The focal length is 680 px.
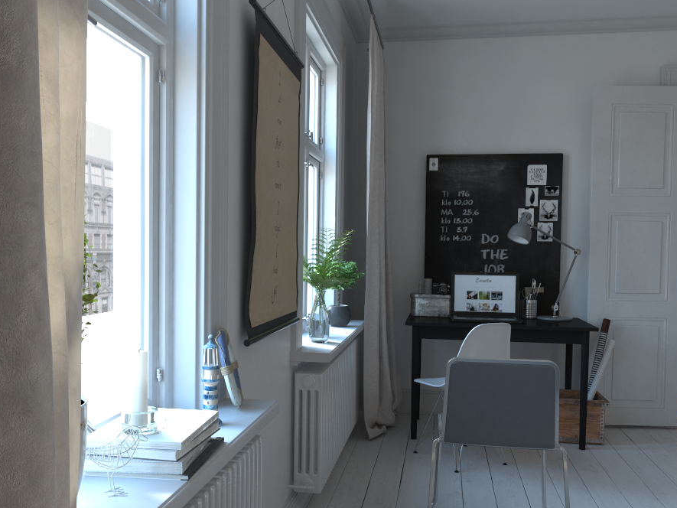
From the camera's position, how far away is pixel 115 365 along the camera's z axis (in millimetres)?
1649

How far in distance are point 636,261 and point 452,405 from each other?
2621 millimetres

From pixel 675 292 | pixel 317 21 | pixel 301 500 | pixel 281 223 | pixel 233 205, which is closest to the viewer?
pixel 233 205

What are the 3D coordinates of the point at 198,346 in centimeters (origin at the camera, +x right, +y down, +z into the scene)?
(-39, 26, 187)

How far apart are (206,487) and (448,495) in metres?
2.07

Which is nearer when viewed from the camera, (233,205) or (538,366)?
(233,205)

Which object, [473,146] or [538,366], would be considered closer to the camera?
[538,366]

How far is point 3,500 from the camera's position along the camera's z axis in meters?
0.60

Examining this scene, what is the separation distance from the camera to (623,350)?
470 cm

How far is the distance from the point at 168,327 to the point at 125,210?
1.14 ft

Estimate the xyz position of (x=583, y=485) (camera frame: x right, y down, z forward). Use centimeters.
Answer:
(127, 120, 352)

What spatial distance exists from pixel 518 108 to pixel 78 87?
4.50 metres

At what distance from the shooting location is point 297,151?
294 cm

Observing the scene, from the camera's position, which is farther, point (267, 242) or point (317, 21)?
point (317, 21)

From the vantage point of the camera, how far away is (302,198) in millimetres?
3149

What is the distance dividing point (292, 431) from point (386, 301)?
1817 mm

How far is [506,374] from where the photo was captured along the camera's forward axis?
8.60ft

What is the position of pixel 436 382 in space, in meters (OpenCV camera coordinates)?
(0.58, 0.76, 4.00)

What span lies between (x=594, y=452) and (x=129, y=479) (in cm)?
351

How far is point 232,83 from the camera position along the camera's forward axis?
2.15 m

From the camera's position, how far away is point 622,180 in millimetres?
4695

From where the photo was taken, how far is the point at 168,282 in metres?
1.84

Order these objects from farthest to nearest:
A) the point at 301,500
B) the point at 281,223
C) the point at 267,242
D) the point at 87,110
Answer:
the point at 301,500
the point at 281,223
the point at 267,242
the point at 87,110
